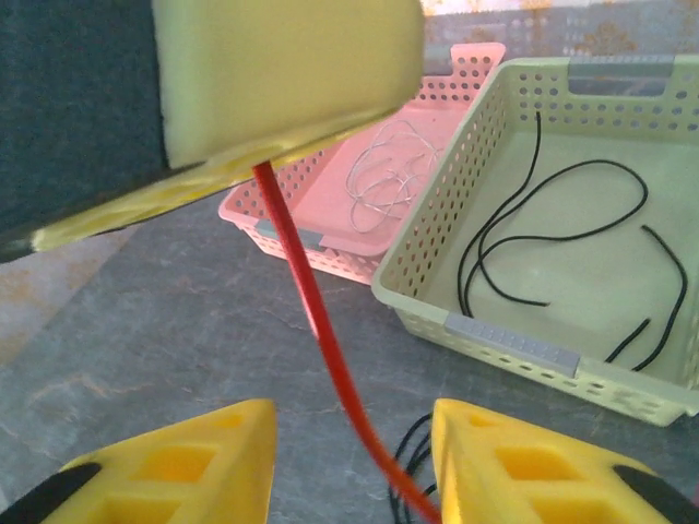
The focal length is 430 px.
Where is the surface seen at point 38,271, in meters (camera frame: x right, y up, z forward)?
(-0.457, -0.019, 0.613)

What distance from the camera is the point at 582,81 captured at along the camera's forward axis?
0.40 meters

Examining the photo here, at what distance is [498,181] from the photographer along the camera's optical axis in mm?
437

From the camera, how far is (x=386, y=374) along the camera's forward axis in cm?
36.0

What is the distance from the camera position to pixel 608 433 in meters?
0.28

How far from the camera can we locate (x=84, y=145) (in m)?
0.04

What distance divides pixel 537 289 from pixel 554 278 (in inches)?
0.66

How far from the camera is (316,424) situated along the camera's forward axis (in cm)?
35.4

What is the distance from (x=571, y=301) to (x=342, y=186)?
0.951 ft

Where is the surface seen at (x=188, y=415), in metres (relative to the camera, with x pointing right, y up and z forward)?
(-0.157, -0.149, 0.402)

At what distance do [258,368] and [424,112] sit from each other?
0.38 metres

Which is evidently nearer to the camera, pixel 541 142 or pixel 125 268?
pixel 541 142

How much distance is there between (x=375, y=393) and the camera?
35.3 centimetres

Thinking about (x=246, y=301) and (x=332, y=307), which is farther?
(x=246, y=301)

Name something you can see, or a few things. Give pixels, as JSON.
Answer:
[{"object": "green basket", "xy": [513, 329]}, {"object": "pink basket", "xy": [329, 234]}]

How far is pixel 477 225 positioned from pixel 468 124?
94 millimetres

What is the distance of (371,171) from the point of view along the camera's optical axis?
0.52 meters

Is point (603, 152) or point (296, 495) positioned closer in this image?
point (296, 495)
